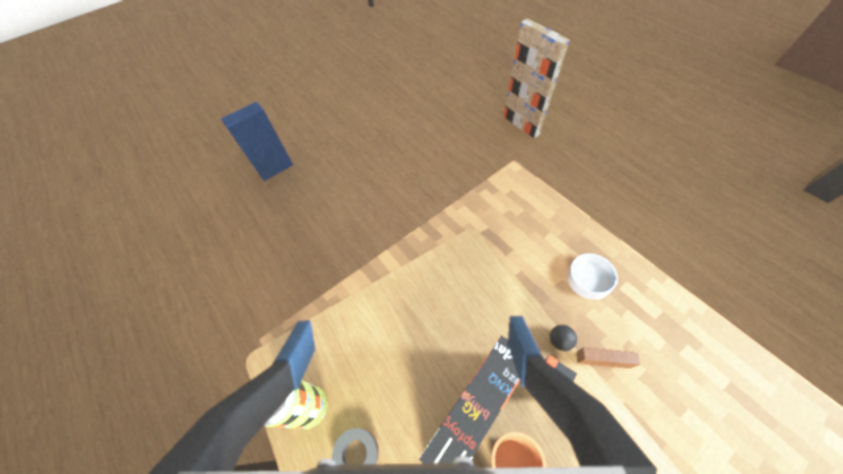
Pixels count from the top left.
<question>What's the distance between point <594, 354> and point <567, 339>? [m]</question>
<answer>0.04</answer>
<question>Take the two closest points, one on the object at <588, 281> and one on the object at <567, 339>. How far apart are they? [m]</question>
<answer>0.07</answer>
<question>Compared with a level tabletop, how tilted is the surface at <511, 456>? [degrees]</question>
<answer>0</answer>
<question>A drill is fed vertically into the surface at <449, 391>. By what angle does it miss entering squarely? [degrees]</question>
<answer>0</answer>
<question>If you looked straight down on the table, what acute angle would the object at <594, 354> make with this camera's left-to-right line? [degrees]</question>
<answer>6</answer>
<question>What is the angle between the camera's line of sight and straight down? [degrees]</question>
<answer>31</answer>
